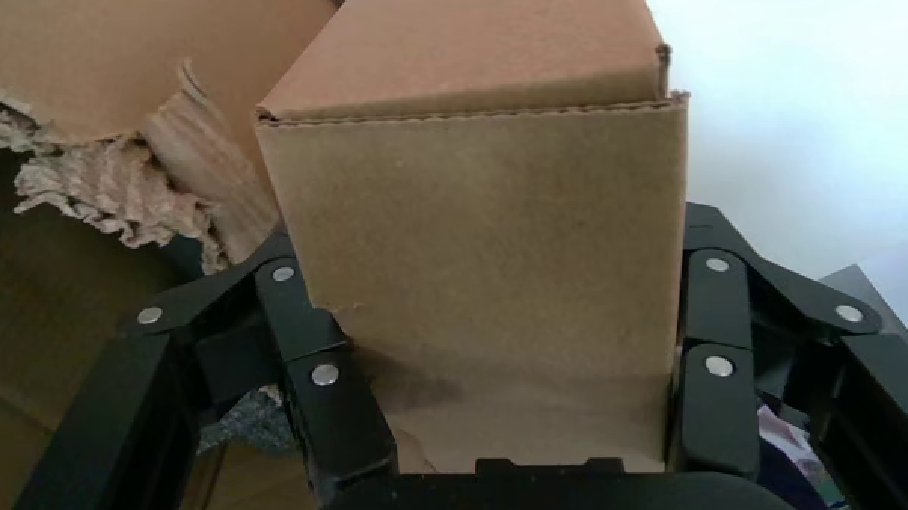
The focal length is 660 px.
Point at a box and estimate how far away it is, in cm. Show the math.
Location: (471, 130)
Endpoints: (264, 154), (685, 154)
Span in pixels = 685 - 264 = 421 px
Real span ~ 5.5 cm
Distance = focal length * real span / span in pixels = 660 * 5.5 / 421 = 8.6 cm
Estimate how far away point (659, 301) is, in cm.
9.2
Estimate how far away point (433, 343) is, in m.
0.104
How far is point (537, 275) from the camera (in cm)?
9.3
